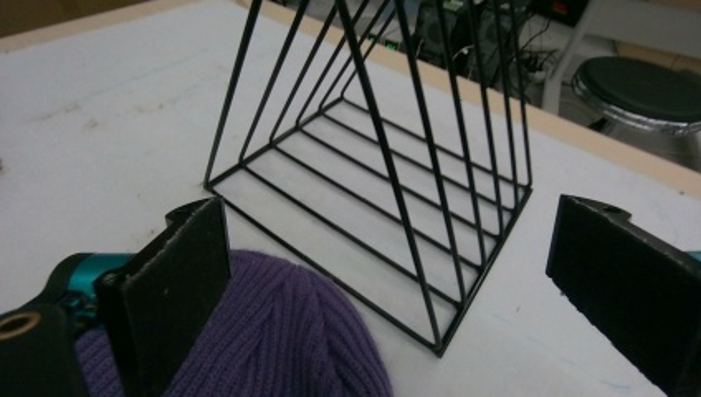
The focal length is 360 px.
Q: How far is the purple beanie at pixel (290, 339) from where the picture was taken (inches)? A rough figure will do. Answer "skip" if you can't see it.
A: 7
